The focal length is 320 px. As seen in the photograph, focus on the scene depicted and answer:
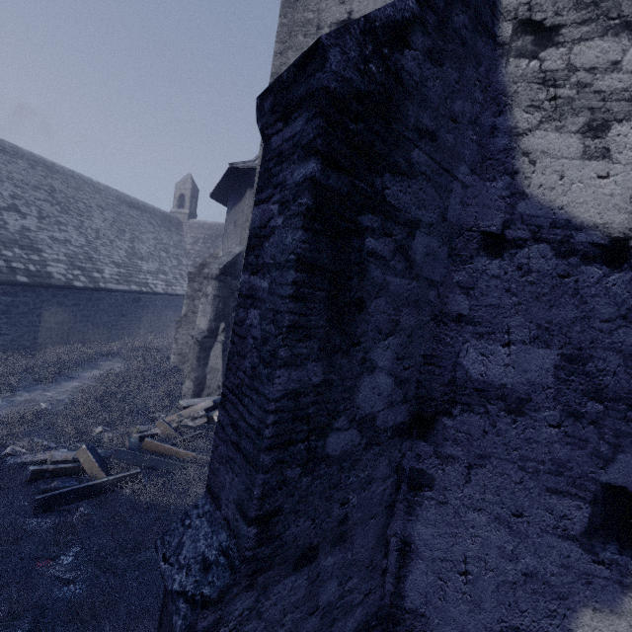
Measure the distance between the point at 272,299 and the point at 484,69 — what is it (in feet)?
7.58

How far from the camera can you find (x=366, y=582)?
2.35 m

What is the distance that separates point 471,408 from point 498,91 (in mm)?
2363

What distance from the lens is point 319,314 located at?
1699 mm

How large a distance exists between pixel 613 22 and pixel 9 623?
720 cm

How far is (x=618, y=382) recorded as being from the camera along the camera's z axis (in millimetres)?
2193

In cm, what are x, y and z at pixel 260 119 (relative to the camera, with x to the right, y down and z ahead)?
(-35, -123, 198)

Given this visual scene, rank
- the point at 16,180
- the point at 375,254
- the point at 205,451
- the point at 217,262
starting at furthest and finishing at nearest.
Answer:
the point at 16,180
the point at 217,262
the point at 205,451
the point at 375,254

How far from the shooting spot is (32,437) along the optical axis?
614 centimetres

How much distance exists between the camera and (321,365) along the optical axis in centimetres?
176

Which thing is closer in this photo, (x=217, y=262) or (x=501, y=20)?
(x=501, y=20)

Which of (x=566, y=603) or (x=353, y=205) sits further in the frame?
(x=566, y=603)

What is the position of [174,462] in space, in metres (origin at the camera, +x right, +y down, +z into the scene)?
(-2.63, 2.72, 5.86)

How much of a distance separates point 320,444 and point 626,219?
2.56 m

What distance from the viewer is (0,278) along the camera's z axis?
10305mm

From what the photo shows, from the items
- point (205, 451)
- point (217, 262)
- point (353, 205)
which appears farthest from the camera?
point (217, 262)

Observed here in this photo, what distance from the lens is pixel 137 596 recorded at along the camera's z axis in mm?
3447

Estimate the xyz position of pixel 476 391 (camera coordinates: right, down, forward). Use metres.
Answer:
(1.21, 0.57, 2.39)

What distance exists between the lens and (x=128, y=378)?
384 inches

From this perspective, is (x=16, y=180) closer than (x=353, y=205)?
No

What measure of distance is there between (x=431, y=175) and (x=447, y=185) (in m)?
0.21

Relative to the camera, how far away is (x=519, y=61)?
2297 millimetres

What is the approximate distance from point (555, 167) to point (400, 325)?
5.25 ft
